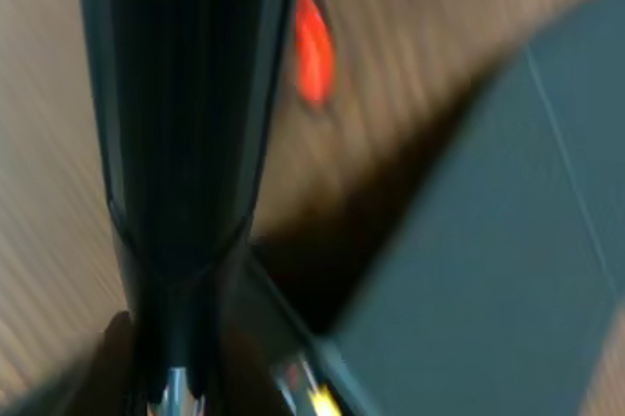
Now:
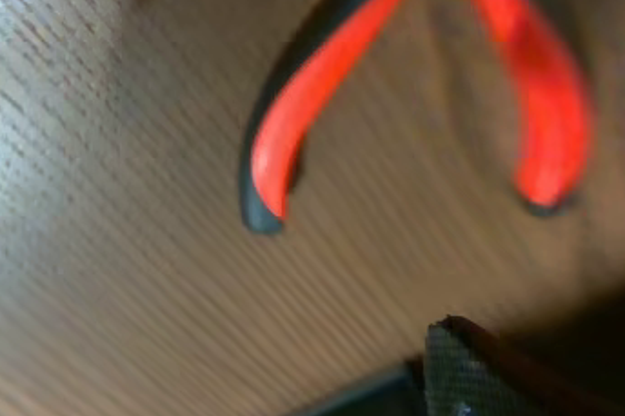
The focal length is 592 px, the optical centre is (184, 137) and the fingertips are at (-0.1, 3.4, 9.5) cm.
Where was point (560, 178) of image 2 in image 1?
[319, 79]
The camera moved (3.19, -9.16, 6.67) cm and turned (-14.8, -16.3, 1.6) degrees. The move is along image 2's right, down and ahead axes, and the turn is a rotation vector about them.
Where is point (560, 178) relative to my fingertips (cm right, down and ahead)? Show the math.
Match in image 1: (319, 79)
Lens distortion: small
With the camera's turn undone = (319, 79) rotated by (14.8, 16.3, -1.6) degrees = (527, -109)
Parallax in y = -109 − 178 = -287 px
Pixels from centre = -109 − 137 = -246 px
Depth = (focal length × move down − pixels from centre × move ahead) ÷ parallax = (592 × (-9.16) − (-246) × 6.67) ÷ (-287) = (-5422.72 − (-1640.82)) ÷ (-287) = -3781.9 ÷ (-287) = 13.2 cm
Right of the camera = (x − centre x) × depth ÷ focal length = (560 − 184) × 13.2 ÷ 592 = 8.4 cm
Down from the camera = (y − centre y) × depth ÷ focal length = (178 − 137) × 13.2 ÷ 592 = 0.9 cm
From the fingertips = (right, down, depth) − fingertips = (8.4, 0.9, 13.2) − (-0.1, 3.4, 9.5) = (8.5, -2.5, 3.7) cm
Between the fingers? no
